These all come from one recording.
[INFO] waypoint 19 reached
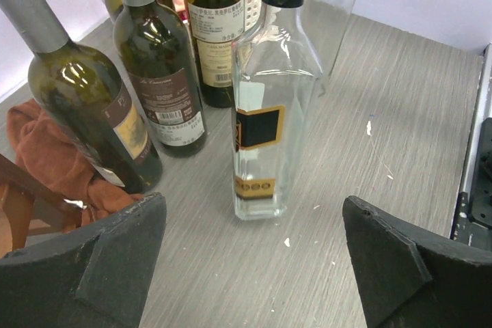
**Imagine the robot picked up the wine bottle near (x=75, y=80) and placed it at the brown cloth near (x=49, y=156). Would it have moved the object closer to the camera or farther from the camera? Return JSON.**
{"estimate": "farther"}

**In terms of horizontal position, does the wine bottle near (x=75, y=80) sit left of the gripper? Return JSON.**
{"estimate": true}

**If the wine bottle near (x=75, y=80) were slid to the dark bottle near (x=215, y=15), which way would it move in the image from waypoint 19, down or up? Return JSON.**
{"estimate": "up"}

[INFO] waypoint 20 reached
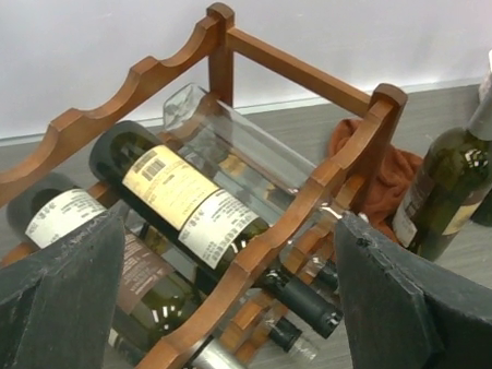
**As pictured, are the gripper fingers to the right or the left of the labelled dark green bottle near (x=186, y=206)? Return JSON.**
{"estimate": "right"}

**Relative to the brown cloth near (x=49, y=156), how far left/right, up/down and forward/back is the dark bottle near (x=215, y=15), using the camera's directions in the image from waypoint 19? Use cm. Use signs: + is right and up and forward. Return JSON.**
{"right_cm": 22, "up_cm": 16, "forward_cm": -4}

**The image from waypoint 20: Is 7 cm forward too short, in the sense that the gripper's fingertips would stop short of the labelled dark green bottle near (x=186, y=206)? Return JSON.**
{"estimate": true}

